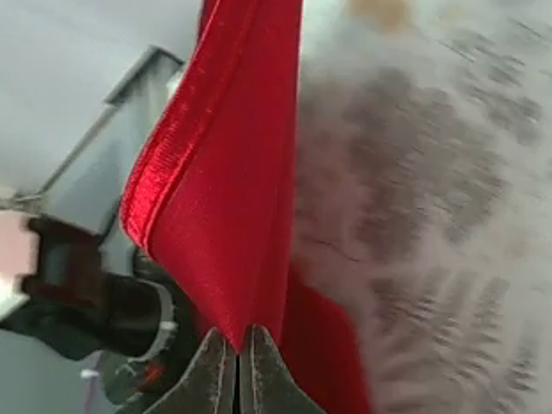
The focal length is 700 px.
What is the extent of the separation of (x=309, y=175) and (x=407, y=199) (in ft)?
0.309

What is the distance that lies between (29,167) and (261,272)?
30.30 inches

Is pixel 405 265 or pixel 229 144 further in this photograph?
pixel 405 265

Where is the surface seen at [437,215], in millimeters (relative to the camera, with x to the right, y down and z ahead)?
(94, 6, 413)

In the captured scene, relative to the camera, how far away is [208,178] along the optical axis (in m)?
0.138

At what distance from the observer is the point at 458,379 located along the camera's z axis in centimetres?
36.6

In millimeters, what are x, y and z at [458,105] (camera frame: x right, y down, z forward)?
(110, -60, 429)

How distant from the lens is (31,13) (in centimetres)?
68.4

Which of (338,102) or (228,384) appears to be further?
(338,102)

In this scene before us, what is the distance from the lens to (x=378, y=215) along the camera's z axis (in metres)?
0.445

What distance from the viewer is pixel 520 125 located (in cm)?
39.3

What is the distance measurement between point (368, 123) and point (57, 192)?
1.584ft

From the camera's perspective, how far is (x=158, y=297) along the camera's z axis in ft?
1.816

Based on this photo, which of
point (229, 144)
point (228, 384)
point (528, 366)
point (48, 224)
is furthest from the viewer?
point (48, 224)

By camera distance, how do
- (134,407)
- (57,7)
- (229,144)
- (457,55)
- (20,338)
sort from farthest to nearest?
1. (20,338)
2. (57,7)
3. (134,407)
4. (457,55)
5. (229,144)

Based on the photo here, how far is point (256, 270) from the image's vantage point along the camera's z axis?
14.0 centimetres

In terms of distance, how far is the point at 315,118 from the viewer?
52.5 centimetres

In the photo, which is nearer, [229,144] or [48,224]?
[229,144]

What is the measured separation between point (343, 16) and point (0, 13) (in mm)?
349

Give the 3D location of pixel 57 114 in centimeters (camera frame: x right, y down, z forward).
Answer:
(-24.9, -10.5, 79.2)

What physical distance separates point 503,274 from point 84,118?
569 millimetres

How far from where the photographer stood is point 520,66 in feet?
1.336

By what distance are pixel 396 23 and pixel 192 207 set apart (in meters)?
0.392
